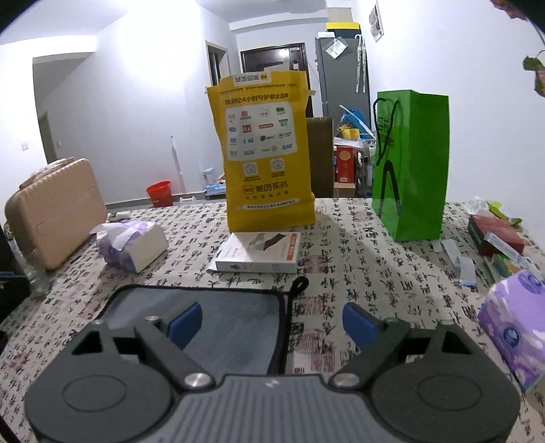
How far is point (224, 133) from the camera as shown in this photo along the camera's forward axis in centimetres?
40.3

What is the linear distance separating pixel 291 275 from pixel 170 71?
2850 mm

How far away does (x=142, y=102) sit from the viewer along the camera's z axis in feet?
7.569

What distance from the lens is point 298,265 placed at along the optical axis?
1.324 feet

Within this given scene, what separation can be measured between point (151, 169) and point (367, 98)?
2.678 metres

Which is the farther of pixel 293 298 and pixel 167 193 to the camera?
pixel 167 193

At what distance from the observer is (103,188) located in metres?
2.972

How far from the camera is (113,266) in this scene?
46.3 cm

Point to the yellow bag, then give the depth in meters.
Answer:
(266, 153), 0.403 meters

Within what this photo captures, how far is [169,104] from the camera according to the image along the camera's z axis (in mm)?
2311

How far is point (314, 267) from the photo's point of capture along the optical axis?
39.4cm

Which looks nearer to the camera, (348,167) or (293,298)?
(293,298)

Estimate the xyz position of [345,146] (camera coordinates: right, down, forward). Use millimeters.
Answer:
(518, -718, 1689)

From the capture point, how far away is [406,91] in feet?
0.977

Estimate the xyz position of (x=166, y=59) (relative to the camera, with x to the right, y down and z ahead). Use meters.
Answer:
(-1.190, -2.050, 2.038)

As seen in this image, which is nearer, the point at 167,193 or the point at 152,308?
the point at 152,308

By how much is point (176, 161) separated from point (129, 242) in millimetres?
2602

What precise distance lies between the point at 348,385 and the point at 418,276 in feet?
1.144
